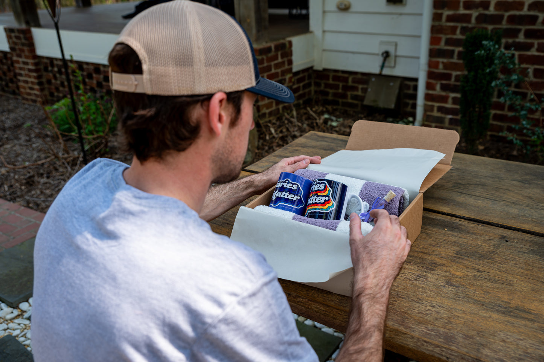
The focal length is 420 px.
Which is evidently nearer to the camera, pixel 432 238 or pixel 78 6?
pixel 432 238

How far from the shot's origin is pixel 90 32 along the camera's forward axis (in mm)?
5027

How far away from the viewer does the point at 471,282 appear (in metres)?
1.02

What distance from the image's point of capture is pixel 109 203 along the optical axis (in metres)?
0.76

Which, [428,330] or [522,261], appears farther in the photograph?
[522,261]

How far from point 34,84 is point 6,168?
238 cm

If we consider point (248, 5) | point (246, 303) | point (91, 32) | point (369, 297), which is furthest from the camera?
point (91, 32)

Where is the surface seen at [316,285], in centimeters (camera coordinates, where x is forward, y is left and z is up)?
(105, -11, -26)

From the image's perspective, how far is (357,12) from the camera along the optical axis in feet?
13.4

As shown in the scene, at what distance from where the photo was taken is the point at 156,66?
754mm

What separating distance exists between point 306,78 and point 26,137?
10.3 ft

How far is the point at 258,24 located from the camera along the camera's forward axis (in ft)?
12.4

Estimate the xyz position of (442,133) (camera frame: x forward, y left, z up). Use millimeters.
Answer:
(1531, -614, 172)

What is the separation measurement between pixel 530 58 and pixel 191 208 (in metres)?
3.19

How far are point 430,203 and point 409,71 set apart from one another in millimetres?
2912

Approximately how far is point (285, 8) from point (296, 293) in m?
6.34

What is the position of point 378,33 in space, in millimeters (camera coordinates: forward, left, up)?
(4031, -1008, 1398)

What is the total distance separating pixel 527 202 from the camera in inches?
53.9

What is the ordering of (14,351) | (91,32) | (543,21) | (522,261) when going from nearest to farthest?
(522,261), (14,351), (543,21), (91,32)

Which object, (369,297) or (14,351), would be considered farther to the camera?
(14,351)

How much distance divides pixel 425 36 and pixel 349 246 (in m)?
2.98

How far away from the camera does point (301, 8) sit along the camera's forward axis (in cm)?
615

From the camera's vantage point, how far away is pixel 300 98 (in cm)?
457
